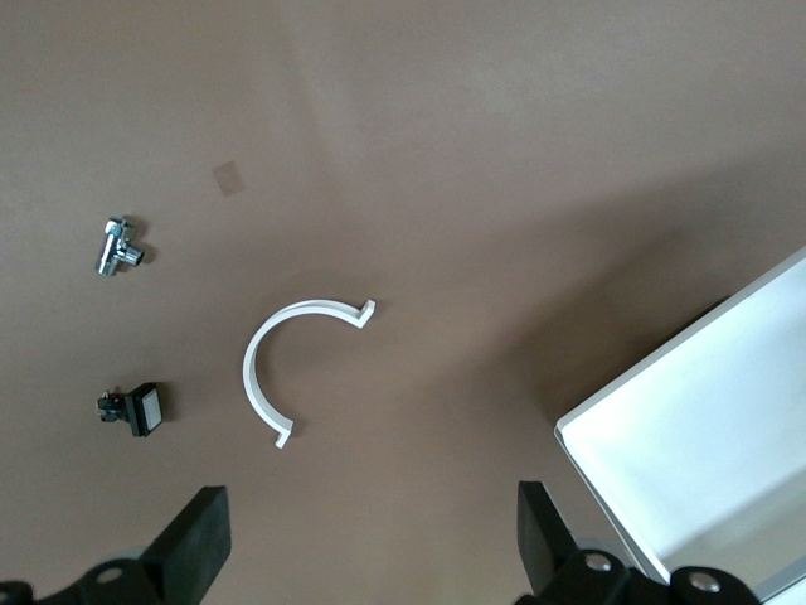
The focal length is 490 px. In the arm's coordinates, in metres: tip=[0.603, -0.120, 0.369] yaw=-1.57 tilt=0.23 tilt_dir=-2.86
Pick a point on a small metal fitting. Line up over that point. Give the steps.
Small metal fitting: pixel (120, 246)
Spot straight below the gripper: (373, 260)
Gap right in the image: about -0.251 m
Gap up in the image: about 0.026 m
Image right, in the arm's axes = (cos(yaw), sin(yaw)) = (cos(-1.57), sin(-1.57)) = (0.001, -1.000)
Image up, in the arm's axes = (-sin(yaw), cos(yaw)) = (1.000, 0.001)
Move = gap right * image right + gap up * image up = -0.251 * (0.001, -1.000) + 0.026 * (1.000, 0.001) = (0.026, 0.251) m
New position = tip + move = (0.603, -0.120) + (0.026, 0.251) = (0.629, 0.131) m
Length of the move = sqrt(0.026^2 + 0.251^2) = 0.252 m
Already lined up (within 0.02 m)? 0.252 >= 0.02, so no
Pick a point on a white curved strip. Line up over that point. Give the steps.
White curved strip: pixel (251, 366)
Spot straight below the gripper: (373, 260)
Gap right in the image: about -0.136 m
Gap up in the image: about -0.108 m
Image right, in the arm's axes = (cos(yaw), sin(yaw)) = (cos(-1.57), sin(-1.57)) = (0.001, -1.000)
Image up, in the arm's axes = (-sin(yaw), cos(yaw)) = (1.000, 0.001)
Move = gap right * image right + gap up * image up = -0.136 * (0.001, -1.000) + (-0.108) * (1.000, 0.001) = (-0.108, 0.136) m
New position = tip + move = (0.603, -0.120) + (-0.108, 0.136) = (0.495, 0.016) m
Length of the move = sqrt((-0.108)^2 + 0.136^2) = 0.174 m
Already lined up (within 0.02 m)? 0.174 >= 0.02, so no
